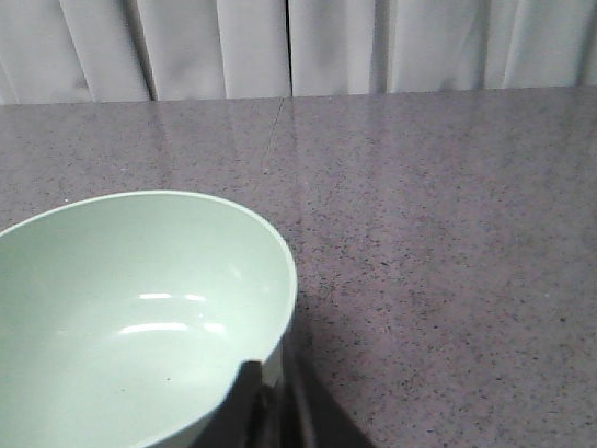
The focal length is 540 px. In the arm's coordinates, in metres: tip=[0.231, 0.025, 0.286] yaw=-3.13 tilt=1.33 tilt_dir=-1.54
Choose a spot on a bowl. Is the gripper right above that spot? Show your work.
Bowl: pixel (87, 339)
Going straight down, the gripper lands: below the image
Gap right in the image ≈ -0.138 m
Gap up in the image ≈ 0.185 m
Image right, in the arm's axes = (cos(yaw), sin(yaw)) = (cos(-3.13), sin(-3.13)) = (-1.000, -0.012)
Image up, in the arm's axes = (-sin(yaw), cos(yaw)) = (0.012, -1.000)
Move = gap right × image right + gap up × image up = -0.138 × (-1.000, -0.012) + 0.185 × (0.012, -1.000) = (0.140, -0.183) m
New position = tip + move = (0.231, 0.025) + (0.140, -0.183) = (0.371, -0.158) m
Length of the move = √(0.140² + (-0.183)²) = 0.230 m
Lined up (within 0.02 m)? 0.230 ≥ 0.02, so no
